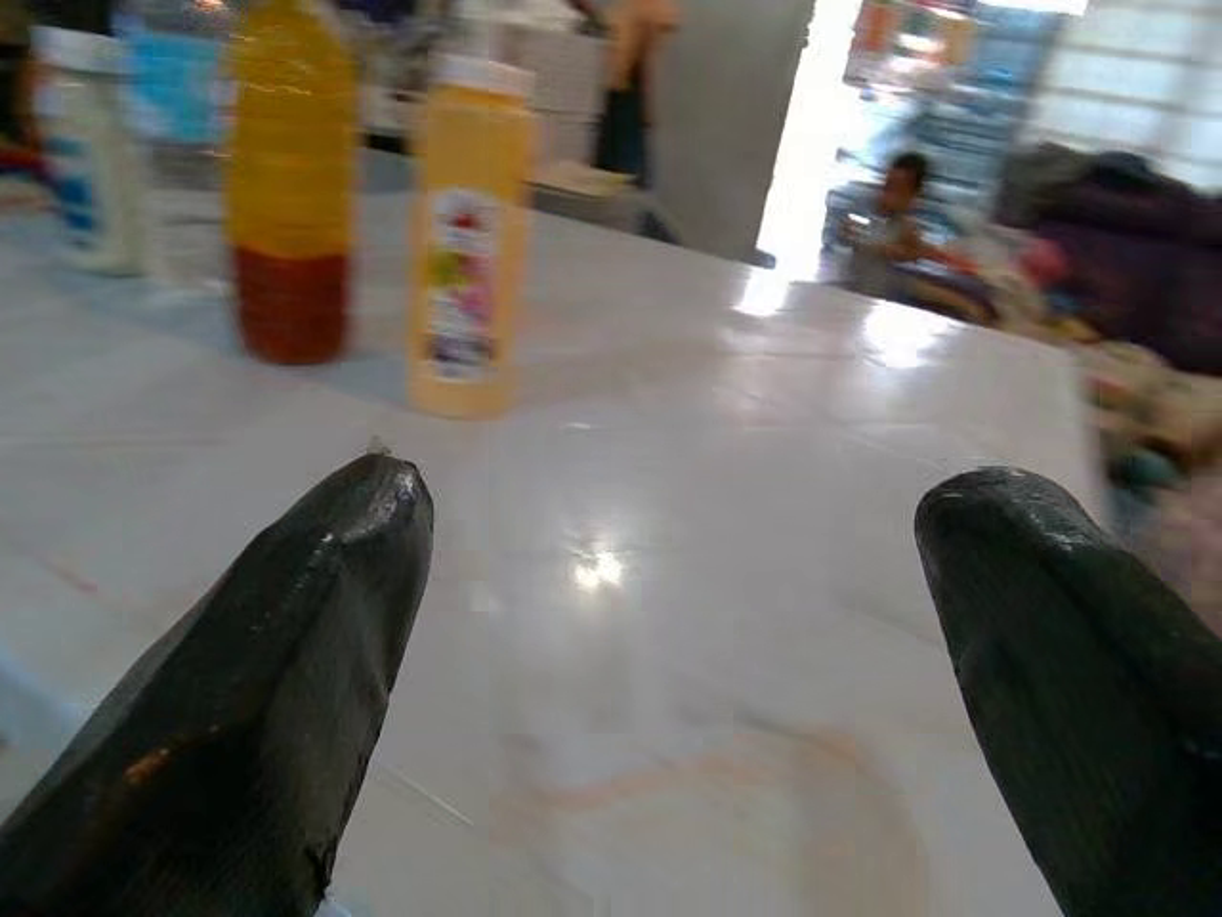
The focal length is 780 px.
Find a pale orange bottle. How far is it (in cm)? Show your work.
Pixel: (466, 239)
Edge pixels: (457, 417), (483, 57)
Apparent size = √((483 - 457)² + (417 - 57)²) = 361 px
True size ≈ 16.3 cm
Depth = focal length · true size / apparent size = 780 · 16.3 / 361 = 35.2 cm
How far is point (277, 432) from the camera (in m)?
0.350
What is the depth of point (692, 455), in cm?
40.0
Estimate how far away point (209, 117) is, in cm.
43.4
